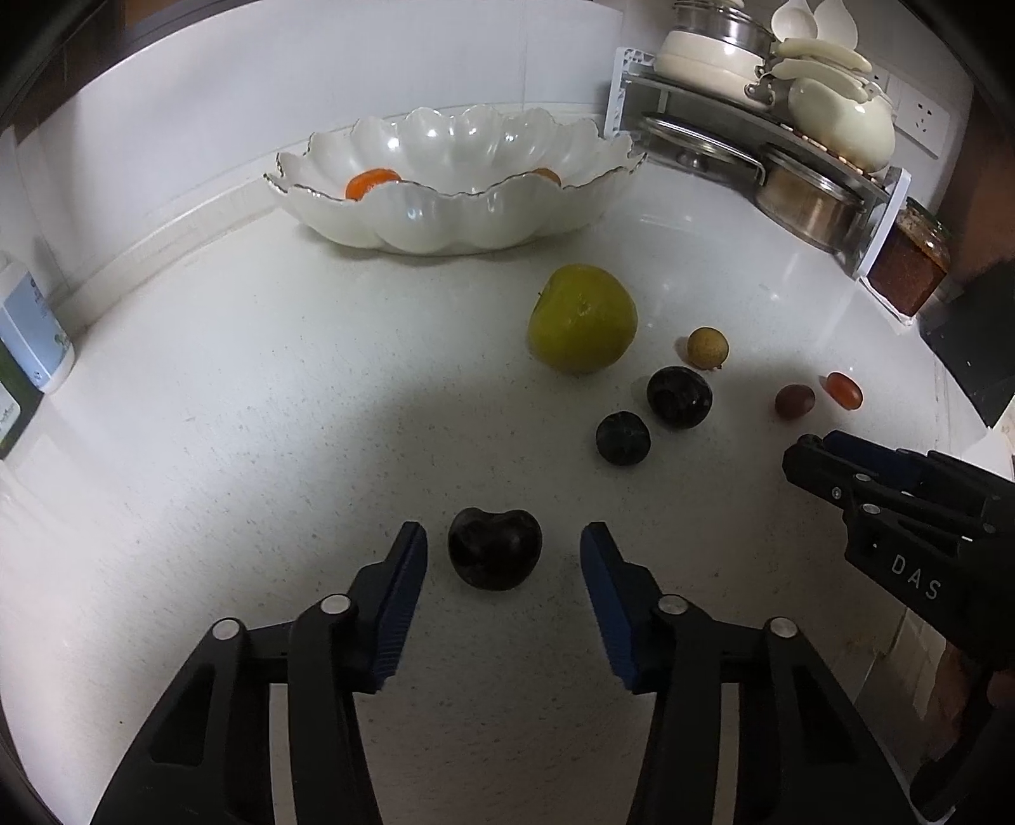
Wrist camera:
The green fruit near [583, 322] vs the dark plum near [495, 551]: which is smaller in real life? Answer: The dark plum
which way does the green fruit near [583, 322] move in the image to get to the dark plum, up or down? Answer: Down
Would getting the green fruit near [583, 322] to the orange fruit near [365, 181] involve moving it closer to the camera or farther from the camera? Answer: Farther
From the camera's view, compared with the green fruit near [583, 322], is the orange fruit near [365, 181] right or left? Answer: Left
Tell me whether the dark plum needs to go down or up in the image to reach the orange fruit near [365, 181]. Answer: Up
